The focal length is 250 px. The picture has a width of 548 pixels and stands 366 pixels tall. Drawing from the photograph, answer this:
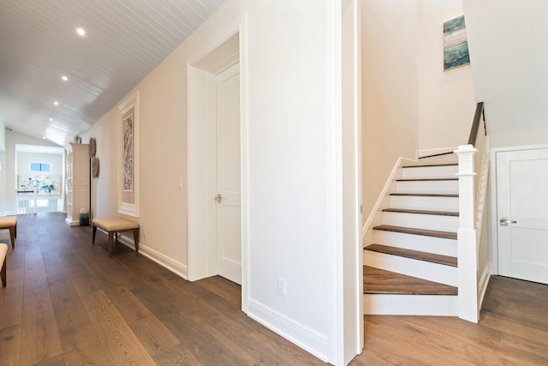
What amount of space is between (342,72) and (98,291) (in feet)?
9.56

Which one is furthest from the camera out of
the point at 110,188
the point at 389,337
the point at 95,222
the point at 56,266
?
the point at 110,188

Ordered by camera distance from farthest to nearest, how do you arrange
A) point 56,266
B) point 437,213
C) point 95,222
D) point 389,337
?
point 95,222
point 56,266
point 437,213
point 389,337

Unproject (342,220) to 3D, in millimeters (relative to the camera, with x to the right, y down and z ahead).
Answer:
(389, 215, 1439)

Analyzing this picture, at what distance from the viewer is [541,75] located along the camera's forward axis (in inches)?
88.4

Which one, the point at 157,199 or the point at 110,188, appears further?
the point at 110,188

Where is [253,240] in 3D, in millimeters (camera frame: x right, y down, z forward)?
(-160, 456, 2004)

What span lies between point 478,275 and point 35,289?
13.4 feet

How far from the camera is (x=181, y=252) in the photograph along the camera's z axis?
2906 millimetres

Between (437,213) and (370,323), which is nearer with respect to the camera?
(370,323)

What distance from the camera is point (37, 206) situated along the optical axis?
403 inches

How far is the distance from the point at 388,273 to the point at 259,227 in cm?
133

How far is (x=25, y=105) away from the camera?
595 centimetres

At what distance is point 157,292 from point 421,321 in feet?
7.56

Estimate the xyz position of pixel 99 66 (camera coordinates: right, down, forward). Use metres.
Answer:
(-2.50, -1.67, 3.61)

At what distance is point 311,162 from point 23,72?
5.36m

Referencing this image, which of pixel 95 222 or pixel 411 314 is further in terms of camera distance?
pixel 95 222

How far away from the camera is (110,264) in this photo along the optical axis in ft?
10.9

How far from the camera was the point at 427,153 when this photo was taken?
13.5 feet

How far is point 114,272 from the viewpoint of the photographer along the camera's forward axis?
119 inches

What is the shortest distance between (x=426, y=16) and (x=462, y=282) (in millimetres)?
4354

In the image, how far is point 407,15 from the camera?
12.3ft

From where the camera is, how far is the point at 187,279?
2.74 metres
